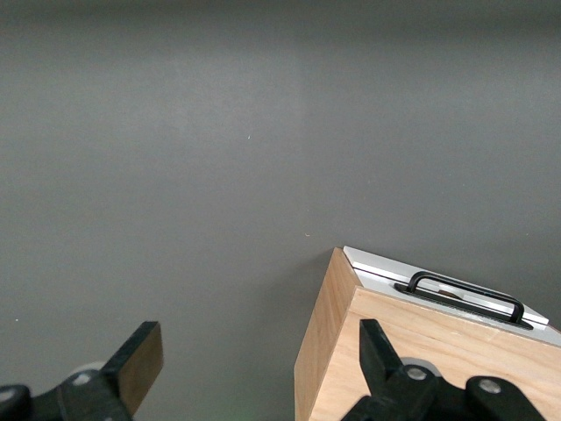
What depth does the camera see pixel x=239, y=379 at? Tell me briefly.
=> Pixel x=239, y=379 is at a depth of 668 millimeters.
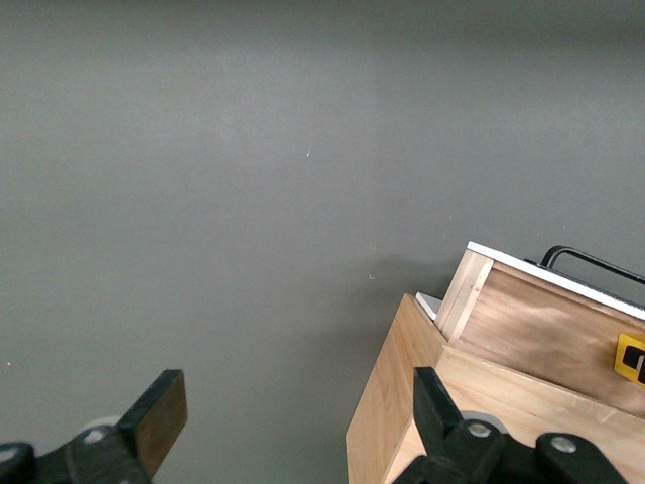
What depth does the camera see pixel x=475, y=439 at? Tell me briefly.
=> Pixel x=475, y=439 is at a depth of 101 millimeters.
